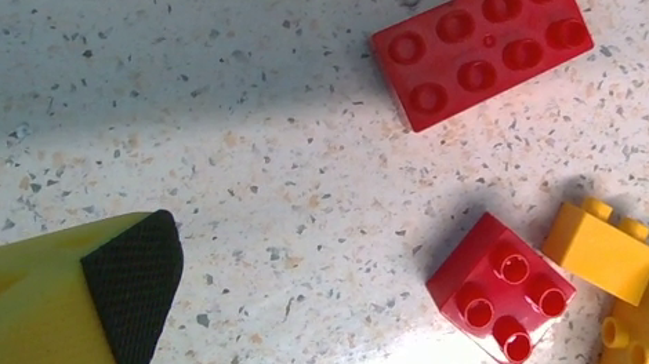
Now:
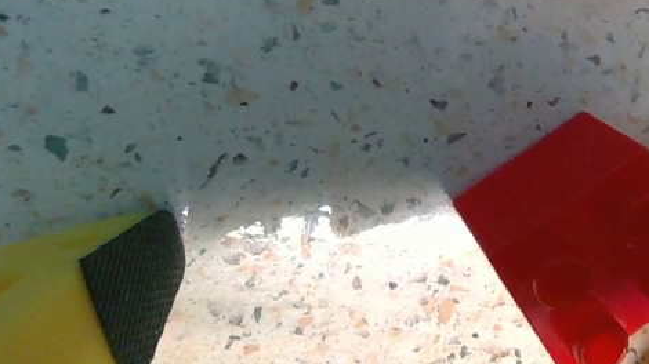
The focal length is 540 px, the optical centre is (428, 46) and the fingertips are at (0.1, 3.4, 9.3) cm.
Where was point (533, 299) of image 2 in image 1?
[467, 325]
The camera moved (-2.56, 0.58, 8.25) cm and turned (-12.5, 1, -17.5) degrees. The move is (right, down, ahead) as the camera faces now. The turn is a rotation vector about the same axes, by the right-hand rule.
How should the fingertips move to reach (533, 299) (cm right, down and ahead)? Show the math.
Same point in image 1: (467, 325)
Lens distortion: small
Corrected for the turn = (467, 325) rotated by (12.5, -1, 17.5) degrees = (393, 188)
Disparity in x = 393 - 533 = -140 px
Pixels from centre = 393 - 428 = -35 px
Depth = (focal length * move right - pixels from centre * move ahead) / disparity = (540 * (-2.56) - (-35) * 8.25) / (-140) = (-1382.4 - (-288.75)) / (-140) = -1093.65 / (-140) = 7.8 cm
Right of the camera = (x - centre x) * depth / focal length = (533 - 428) * 7.8 / 540 = 1.5 cm
Down from the camera = (y - centre y) * depth / focal length = (299 - 46) * 7.8 / 540 = 3.7 cm
Offset = (right, down, depth) - fingertips = (1.5, 3.7, 7.8) - (0.1, 3.4, 9.3) = (1.4, 0.3, -1.5) cm
Is that point where the fingertips would close? yes
